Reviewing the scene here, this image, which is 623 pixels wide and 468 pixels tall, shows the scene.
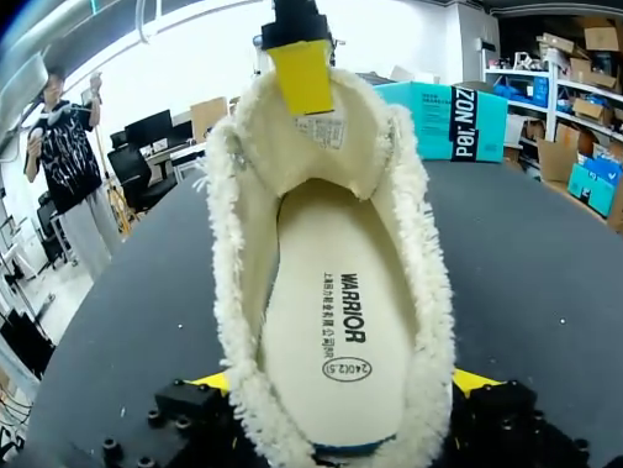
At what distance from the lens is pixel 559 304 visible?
0.109 m

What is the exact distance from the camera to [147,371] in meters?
0.117

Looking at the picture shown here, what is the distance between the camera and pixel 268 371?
79 millimetres

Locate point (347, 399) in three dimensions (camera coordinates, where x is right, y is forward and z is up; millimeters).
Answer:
(10, 68, -51)

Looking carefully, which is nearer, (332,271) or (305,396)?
(305,396)

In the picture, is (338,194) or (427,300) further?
(338,194)

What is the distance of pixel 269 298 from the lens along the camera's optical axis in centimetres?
10.7

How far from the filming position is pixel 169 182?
7.082 feet

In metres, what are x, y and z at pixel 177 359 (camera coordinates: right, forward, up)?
(-0.081, 0.123, -0.069)

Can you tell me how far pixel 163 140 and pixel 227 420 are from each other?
3.196 metres

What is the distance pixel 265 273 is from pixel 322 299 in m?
0.027

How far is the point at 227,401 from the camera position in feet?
0.233

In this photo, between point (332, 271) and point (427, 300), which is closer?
point (427, 300)

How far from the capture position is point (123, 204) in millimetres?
1988

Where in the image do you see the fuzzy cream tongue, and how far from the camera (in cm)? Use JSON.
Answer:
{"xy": [300, 140], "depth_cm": 13.4}

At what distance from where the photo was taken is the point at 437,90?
355 mm

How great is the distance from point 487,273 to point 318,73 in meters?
0.162

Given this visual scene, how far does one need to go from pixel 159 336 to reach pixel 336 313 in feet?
0.404
